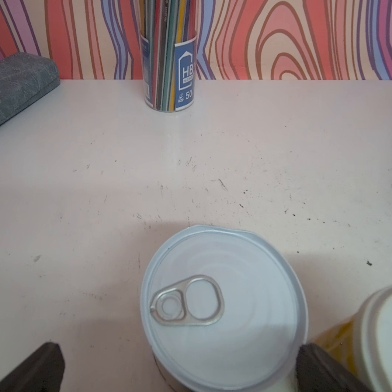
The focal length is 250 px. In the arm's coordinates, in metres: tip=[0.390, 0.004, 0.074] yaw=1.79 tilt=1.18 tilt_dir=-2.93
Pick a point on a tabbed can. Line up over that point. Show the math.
Tabbed can: pixel (221, 309)
Going straight down, the gripper lands at: (178, 361)
Gap right in the picture ≈ 0.020 m
Gap up in the picture ≈ 0.019 m
Picture right, in the arm's axes = (cos(yaw), sin(yaw)) = (cos(1.79), sin(1.79)) = (-0.217, 0.976)
Picture up, in the arm's axes = (-sin(yaw), cos(yaw)) = (-0.976, -0.217)
Move = gap right × picture right + gap up × picture up = 0.020 × (-0.217, 0.976) + 0.019 × (-0.976, -0.217) = (-0.023, 0.015) m
Target = tip + move = (0.390, 0.004) + (-0.023, 0.015) = (0.367, 0.019) m
Length of the move = √((-0.023)² + 0.015²) = 0.027 m
Lined up to begin with (within 0.02 m)? 0.027 ≥ 0.02, so no
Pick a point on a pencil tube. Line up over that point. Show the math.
Pencil tube: pixel (170, 77)
Going straight down, the gripper lands at: (178, 361)
Gap right in the picture ≈ -0.008 m
Gap up in the picture ≈ 0.275 m
Picture right, in the arm's axes = (cos(yaw), sin(yaw)) = (cos(1.79), sin(1.79)) = (-0.217, 0.976)
Picture up, in the arm's axes = (-sin(yaw), cos(yaw)) = (-0.976, -0.217)
Move = gap right × picture right + gap up × picture up = -0.008 × (-0.217, 0.976) + 0.275 × (-0.976, -0.217) = (-0.267, -0.067) m
Target = tip + move = (0.390, 0.004) + (-0.267, -0.067) = (0.123, -0.063) m
Length of the move = √((-0.267)² + (-0.067)²) = 0.275 m
Lined up to begin with (within 0.02 m)? 0.275 ≥ 0.02, so no
